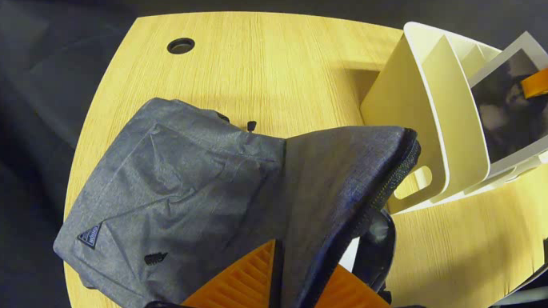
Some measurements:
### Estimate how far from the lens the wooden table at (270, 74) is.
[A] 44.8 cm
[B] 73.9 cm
A

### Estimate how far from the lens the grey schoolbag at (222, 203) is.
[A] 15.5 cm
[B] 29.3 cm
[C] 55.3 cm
B

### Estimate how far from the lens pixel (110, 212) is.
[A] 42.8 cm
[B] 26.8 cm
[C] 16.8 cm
B

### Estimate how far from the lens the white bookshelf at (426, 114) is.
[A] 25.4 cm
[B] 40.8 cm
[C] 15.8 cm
A

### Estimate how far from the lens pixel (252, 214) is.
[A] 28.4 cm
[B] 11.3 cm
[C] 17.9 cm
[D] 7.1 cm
A

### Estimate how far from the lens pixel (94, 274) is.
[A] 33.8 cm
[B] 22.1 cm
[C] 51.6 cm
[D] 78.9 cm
B

